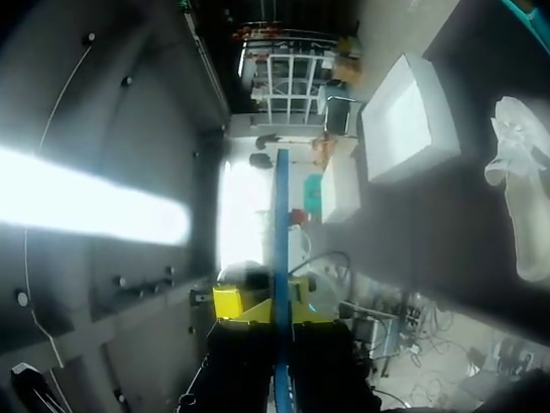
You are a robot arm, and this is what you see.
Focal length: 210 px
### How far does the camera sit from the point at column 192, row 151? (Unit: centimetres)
424.3 cm.

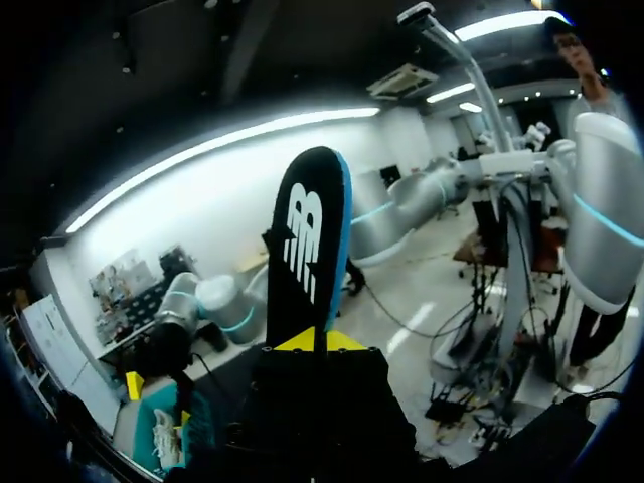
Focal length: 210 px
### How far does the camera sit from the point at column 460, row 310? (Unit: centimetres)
148.4 cm.

